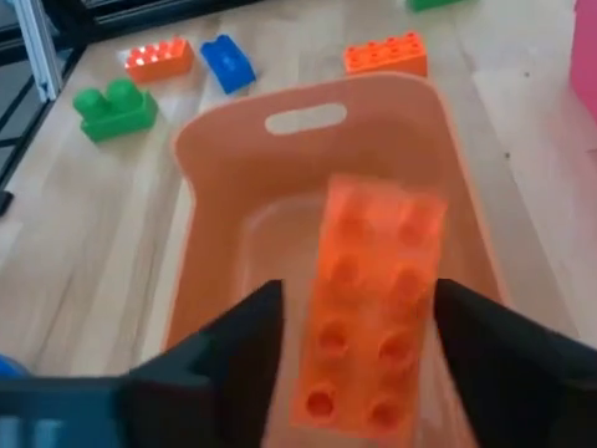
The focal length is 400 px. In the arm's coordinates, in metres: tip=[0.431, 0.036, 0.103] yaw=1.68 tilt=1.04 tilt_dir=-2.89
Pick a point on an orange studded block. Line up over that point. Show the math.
Orange studded block: pixel (370, 309)
Where the gripper would land: (359, 294)
Offset right in the picture ~ 0.003 m
Offset up in the picture ~ -0.008 m
Picture right, in the arm's axes = (cos(yaw), sin(yaw)) = (cos(1.68), sin(1.68)) = (-0.109, 0.994)
Picture up, in the arm's axes = (-sin(yaw), cos(yaw)) = (-0.994, -0.109)
Move = offset right * picture right + offset up * picture up = 0.003 * (-0.109, 0.994) + (-0.008) * (-0.994, -0.109) = (0.008, 0.004) m
New position = tip + move = (0.431, 0.036) + (0.008, 0.004) = (0.439, 0.040) m
Length of the move = sqrt(0.008**2 + 0.004**2) = 0.009 m
Lined up before the move (within 0.02 m)? 0.009 < 0.02, so yes
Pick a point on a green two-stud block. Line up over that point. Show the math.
Green two-stud block: pixel (117, 113)
Where the gripper would land: (359, 294)
Offset right in the picture ~ -0.212 m
Offset up in the picture ~ 0.244 m
Picture right, in the arm's axes = (cos(yaw), sin(yaw)) = (cos(1.68), sin(1.68)) = (-0.109, 0.994)
Picture up, in the arm's axes = (-sin(yaw), cos(yaw)) = (-0.994, -0.109)
Move = offset right * picture right + offset up * picture up = -0.212 * (-0.109, 0.994) + 0.244 * (-0.994, -0.109) = (-0.219, -0.237) m
New position = tip + move = (0.431, 0.036) + (-0.219, -0.237) = (0.212, -0.201) m
Length of the move = sqrt((-0.219)**2 + (-0.237)**2) = 0.323 m
Lined up before the move (within 0.02 m)? 0.323 >= 0.02, so no
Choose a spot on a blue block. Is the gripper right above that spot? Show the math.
Blue block: pixel (225, 57)
Where the gripper would land: (359, 294)
Offset right in the picture ~ -0.117 m
Offset up in the picture ~ 0.294 m
Picture right, in the arm's axes = (cos(yaw), sin(yaw)) = (cos(1.68), sin(1.68)) = (-0.109, 0.994)
Picture up, in the arm's axes = (-sin(yaw), cos(yaw)) = (-0.994, -0.109)
Move = offset right * picture right + offset up * picture up = -0.117 * (-0.109, 0.994) + 0.294 * (-0.994, -0.109) = (-0.279, -0.148) m
New position = tip + move = (0.431, 0.036) + (-0.279, -0.148) = (0.152, -0.112) m
Length of the move = sqrt((-0.279)**2 + (-0.148)**2) = 0.316 m
Lined up (within 0.02 m)? 0.316 >= 0.02, so no
